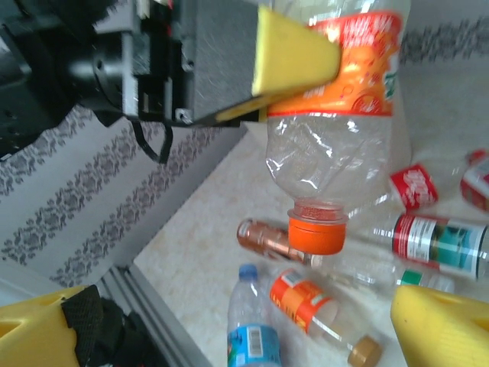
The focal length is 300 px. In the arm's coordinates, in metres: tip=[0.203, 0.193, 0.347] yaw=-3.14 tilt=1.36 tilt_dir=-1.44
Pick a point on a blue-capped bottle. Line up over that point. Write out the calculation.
Blue-capped bottle: at (254, 344)
Going straight down, the gripper lands: below the image
Gap right in the image ≈ -0.151 m
Gap up in the image ≈ 0.113 m
Image right, in the arm's axes = (cos(yaw), sin(yaw)) = (cos(-3.14), sin(-3.14)) = (-1.000, -0.002)
Image up, in the arm's axes = (-sin(yaw), cos(yaw)) = (0.002, -1.000)
Move = gap right * image right + gap up * image up = -0.151 * (-1.000, -0.002) + 0.113 * (0.002, -1.000) = (0.151, -0.113) m
New position = tip + move = (0.203, 0.193) + (0.151, -0.113) = (0.354, 0.080) m
Length of the move = sqrt(0.151^2 + (-0.113)^2) = 0.189 m
Lined up before moving (within 0.02 m)? 0.189 >= 0.02, so no
